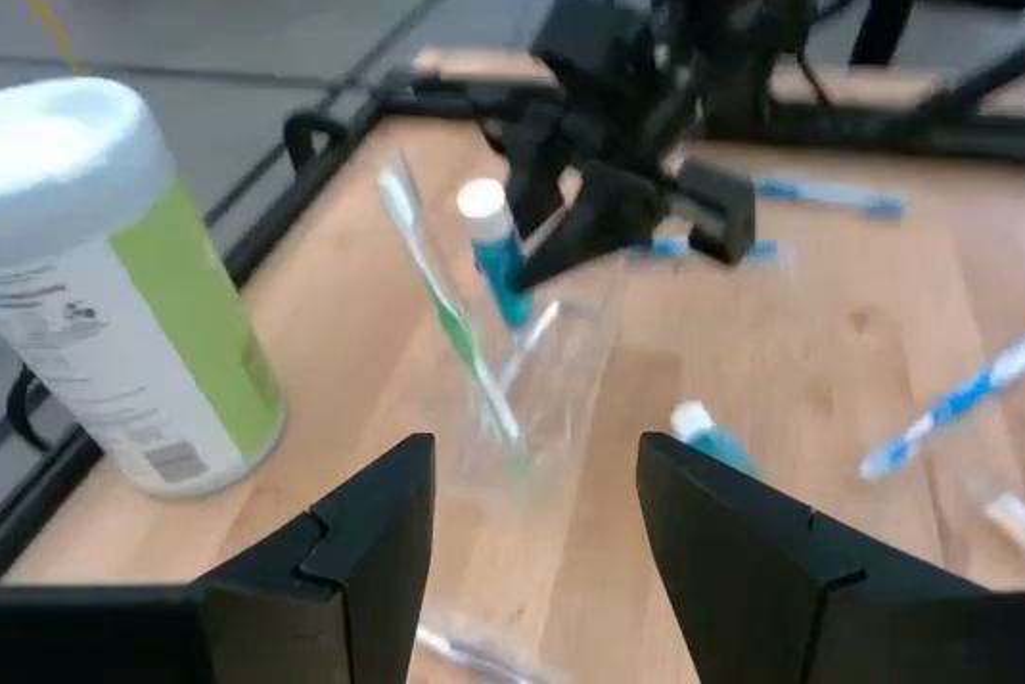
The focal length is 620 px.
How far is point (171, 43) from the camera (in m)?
3.227
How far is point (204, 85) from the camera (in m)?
2.850
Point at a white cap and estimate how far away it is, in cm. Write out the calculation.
Pixel: (481, 204)
Endpoints: (474, 181), (494, 239)
Apparent size = √((494 − 474)² + (239 − 181)²) = 61 px
Physical size ≈ 2.8 cm
Depth = focal length × physical size ÷ apparent size = 620 × 2.8 ÷ 61 = 28.5 cm
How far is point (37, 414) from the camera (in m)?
1.481
